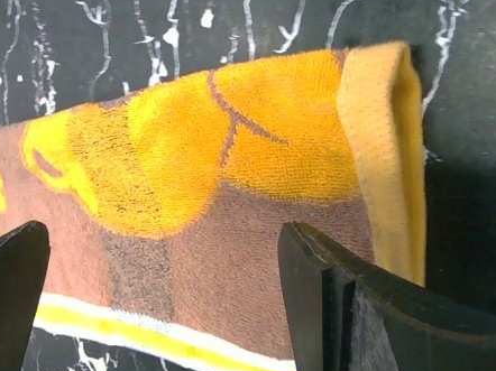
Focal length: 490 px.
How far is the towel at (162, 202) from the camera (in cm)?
23.1
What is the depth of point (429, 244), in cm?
15.1
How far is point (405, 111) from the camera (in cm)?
14.0
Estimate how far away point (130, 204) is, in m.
0.234
